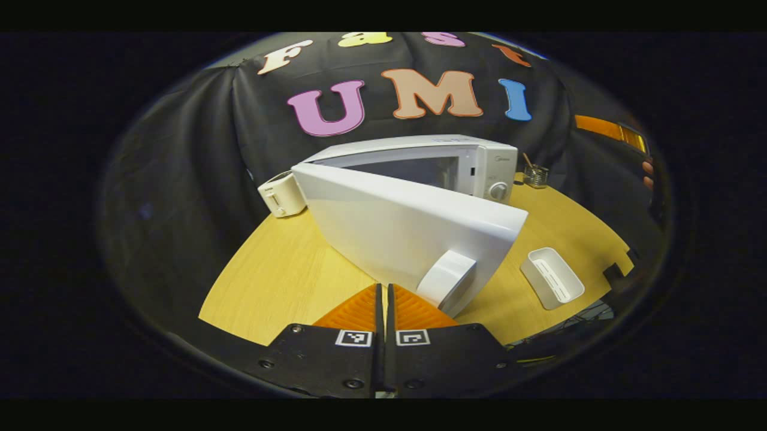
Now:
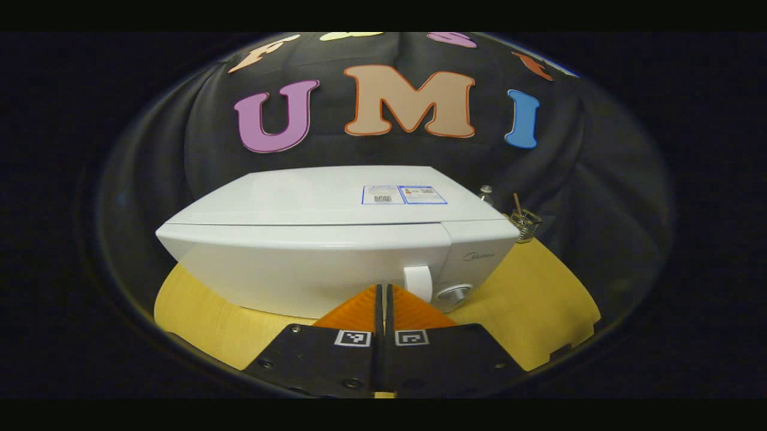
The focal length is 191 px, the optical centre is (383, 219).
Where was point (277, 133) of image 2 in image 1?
[336, 120]
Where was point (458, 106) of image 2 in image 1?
[466, 95]
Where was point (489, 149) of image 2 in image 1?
[496, 123]
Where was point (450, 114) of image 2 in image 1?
[463, 100]
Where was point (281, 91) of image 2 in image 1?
[333, 89]
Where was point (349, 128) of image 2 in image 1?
[396, 114]
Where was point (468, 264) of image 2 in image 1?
[497, 165]
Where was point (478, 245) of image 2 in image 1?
[498, 152]
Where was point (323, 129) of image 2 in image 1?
[375, 116]
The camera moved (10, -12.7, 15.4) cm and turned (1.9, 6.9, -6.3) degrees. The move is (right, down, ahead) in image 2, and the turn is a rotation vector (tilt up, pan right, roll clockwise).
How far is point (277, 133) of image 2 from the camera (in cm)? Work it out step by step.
Match in image 1: (336, 120)
Lens distortion: too large to triangulate
Depth ≈ 42.6 cm
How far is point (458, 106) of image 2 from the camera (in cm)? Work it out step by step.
Match in image 1: (466, 95)
Lens distortion: too large to triangulate
Depth ≈ 40.9 cm
